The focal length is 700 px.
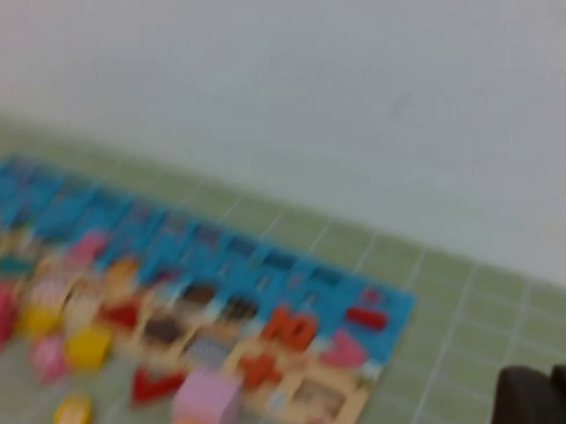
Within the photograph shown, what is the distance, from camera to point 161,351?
52.6cm

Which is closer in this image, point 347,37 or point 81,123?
point 347,37

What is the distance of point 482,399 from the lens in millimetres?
520

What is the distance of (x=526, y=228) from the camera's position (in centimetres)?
63.7

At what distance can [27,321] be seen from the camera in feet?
1.766

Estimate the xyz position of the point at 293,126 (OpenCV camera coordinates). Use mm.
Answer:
(11, -84, 689)

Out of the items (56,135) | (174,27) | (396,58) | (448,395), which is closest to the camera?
(448,395)

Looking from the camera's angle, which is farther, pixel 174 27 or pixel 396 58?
pixel 174 27

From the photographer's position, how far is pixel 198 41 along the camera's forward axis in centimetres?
68.5

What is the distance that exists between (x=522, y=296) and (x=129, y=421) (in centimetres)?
35.2

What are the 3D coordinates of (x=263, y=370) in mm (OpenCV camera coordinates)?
(-14, 119, 520)

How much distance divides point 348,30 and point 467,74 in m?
0.108

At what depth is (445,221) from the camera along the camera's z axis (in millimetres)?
670

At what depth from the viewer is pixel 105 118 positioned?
0.793 metres

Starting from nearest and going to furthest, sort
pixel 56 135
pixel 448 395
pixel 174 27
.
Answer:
1. pixel 448 395
2. pixel 174 27
3. pixel 56 135

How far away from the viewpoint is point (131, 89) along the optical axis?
2.477 feet

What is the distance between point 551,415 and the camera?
3.76 inches

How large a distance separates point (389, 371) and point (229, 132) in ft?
1.029

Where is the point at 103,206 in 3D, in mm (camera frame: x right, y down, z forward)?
(-175, -6, 676)

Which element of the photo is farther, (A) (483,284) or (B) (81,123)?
(B) (81,123)

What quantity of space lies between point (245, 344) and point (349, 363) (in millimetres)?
81

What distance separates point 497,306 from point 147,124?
0.413 metres

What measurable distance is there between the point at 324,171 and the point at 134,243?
0.663 ft
